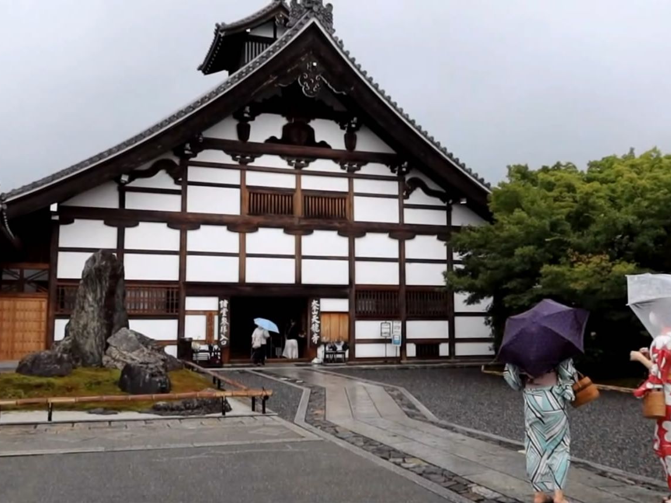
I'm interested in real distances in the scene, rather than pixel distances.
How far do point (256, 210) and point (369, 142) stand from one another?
4319 mm

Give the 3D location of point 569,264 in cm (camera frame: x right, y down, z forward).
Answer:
(496, 27, 1390)

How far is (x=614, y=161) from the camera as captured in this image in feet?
56.5

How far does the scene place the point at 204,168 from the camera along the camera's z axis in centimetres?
1915

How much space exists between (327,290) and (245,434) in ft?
38.2

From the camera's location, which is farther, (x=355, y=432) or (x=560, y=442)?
(x=355, y=432)

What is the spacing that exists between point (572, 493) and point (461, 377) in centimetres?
1084

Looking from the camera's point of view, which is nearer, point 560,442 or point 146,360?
point 560,442

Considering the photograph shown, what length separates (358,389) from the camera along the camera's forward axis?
1312 cm

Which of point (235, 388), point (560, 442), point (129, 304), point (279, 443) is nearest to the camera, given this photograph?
point (560, 442)

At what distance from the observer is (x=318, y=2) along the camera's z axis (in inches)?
754

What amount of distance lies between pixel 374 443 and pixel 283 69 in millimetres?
13520

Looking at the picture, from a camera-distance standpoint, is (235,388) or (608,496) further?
(235,388)

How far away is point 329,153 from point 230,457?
14.4 meters

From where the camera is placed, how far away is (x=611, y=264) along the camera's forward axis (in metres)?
13.2

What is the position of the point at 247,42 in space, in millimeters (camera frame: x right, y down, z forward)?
(-3203, -7641, 24220)

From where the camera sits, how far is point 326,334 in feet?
64.9

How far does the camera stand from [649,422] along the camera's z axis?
9433 millimetres

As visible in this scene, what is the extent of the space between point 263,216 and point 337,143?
339 centimetres

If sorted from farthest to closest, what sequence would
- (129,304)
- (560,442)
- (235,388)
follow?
(129,304), (235,388), (560,442)

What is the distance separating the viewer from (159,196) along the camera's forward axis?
18.7 meters

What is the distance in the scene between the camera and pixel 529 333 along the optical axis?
4981 mm

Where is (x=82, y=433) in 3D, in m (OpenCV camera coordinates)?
(-3.12, 2.25, 8.18)
